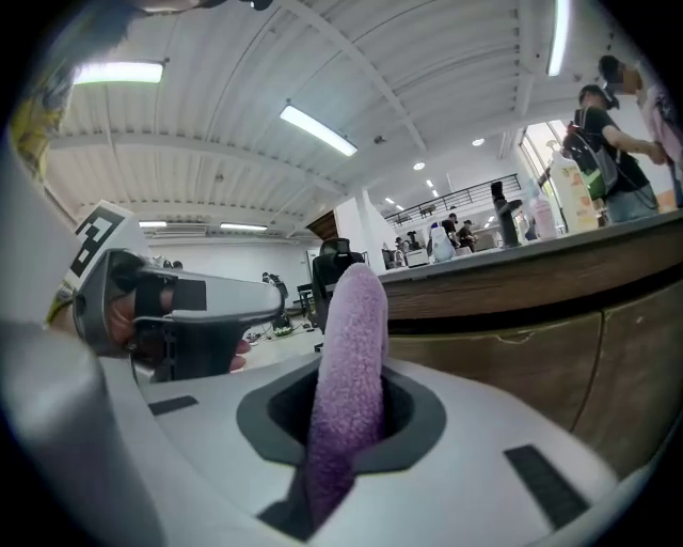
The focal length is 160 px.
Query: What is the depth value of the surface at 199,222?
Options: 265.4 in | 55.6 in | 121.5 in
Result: 121.5 in
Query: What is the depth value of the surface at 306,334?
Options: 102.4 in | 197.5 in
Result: 102.4 in
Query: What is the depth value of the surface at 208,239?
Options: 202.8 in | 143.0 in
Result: 143.0 in
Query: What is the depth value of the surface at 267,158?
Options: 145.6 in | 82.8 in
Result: 82.8 in
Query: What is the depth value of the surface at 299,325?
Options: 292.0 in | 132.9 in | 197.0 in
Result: 132.9 in
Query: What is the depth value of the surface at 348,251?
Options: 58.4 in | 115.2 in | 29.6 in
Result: 58.4 in
